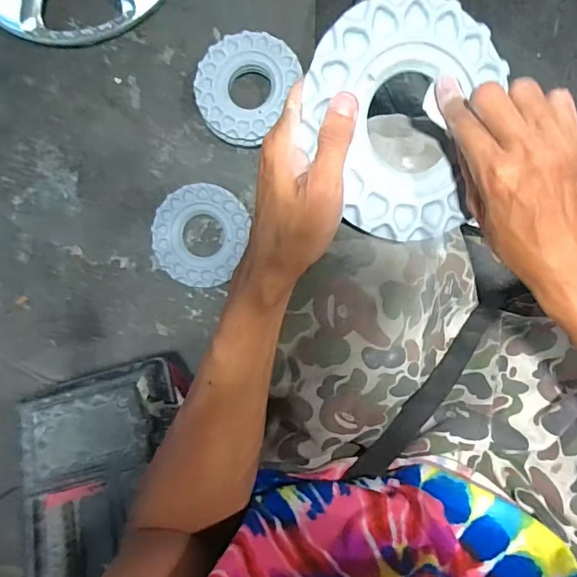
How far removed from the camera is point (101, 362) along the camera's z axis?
86.4 centimetres

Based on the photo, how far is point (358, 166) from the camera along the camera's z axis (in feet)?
1.077

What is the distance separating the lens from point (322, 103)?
0.312m

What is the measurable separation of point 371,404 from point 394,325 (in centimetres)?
7.3

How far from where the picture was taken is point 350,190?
0.331 m

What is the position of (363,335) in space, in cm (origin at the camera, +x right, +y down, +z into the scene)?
(6.0, 3.6, 37.0)

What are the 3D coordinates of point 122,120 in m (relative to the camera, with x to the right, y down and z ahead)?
(-0.276, -0.288, 0.859)

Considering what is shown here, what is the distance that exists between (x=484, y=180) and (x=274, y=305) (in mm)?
161

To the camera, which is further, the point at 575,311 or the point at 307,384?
the point at 307,384

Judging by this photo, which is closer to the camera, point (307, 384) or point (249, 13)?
point (307, 384)

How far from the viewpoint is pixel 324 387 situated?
1.245 feet

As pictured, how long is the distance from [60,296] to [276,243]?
0.692m

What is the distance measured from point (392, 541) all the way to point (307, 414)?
0.365 ft

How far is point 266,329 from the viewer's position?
34.8 cm

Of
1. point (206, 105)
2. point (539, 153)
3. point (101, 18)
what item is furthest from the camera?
point (101, 18)

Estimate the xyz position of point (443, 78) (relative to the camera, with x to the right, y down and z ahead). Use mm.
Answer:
(113, -151, 332)

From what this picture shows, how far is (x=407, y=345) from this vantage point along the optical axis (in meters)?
0.403

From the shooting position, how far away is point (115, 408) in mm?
631

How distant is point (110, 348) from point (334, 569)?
2.002 feet

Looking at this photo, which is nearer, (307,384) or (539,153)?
(539,153)

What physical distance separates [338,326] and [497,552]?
0.675 feet

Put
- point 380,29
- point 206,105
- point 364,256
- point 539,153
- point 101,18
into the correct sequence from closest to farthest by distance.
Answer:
point 539,153 < point 380,29 < point 364,256 < point 206,105 < point 101,18

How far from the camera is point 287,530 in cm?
38.1
